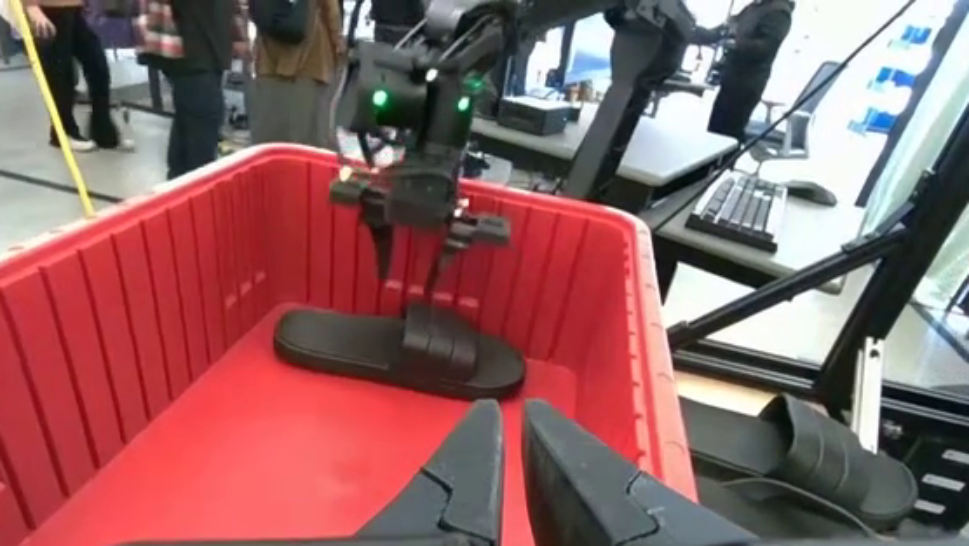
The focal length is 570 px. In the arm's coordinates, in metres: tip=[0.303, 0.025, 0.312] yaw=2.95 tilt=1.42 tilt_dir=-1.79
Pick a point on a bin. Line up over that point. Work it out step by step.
Bin: pixel (112, 424)
Going straight down, the gripper lands: below the picture
Error right in the picture ≈ -0.248 m
Error up in the picture ≈ 0.261 m
Picture right, in the arm's axes = (cos(yaw), sin(yaw)) = (cos(2.95), sin(2.95)) = (-0.982, 0.190)
Picture up, in the arm's axes = (-sin(yaw), cos(yaw)) = (-0.190, -0.982)
Move = error right × picture right + error up × picture up = -0.248 × (-0.982, 0.190) + 0.261 × (-0.190, -0.982) = (0.194, -0.303) m
Goal = tip + move = (0.303, 0.025) + (0.194, -0.303) = (0.497, -0.278) m
Distance to move = √(0.194² + (-0.303)²) = 0.360 m
Lined up to begin with (within 0.02 m)? 0.360 ≥ 0.02, so no
